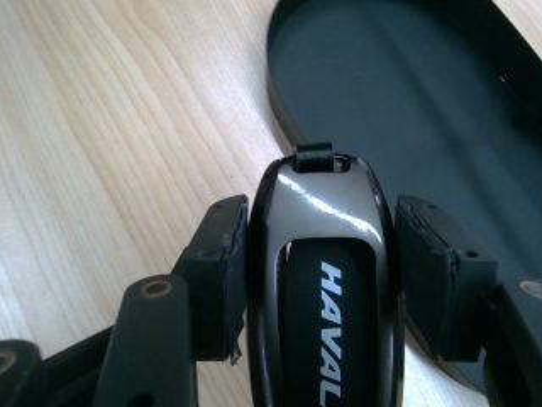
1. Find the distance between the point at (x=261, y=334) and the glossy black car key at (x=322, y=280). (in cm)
1.9 cm
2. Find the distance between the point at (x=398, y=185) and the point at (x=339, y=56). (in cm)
9.5 cm
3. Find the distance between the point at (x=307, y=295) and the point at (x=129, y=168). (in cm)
17.1 cm
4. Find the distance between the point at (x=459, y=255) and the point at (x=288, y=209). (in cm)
4.0 cm
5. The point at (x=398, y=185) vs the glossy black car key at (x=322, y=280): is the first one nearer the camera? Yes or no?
No
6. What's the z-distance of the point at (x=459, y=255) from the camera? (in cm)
6.7 cm
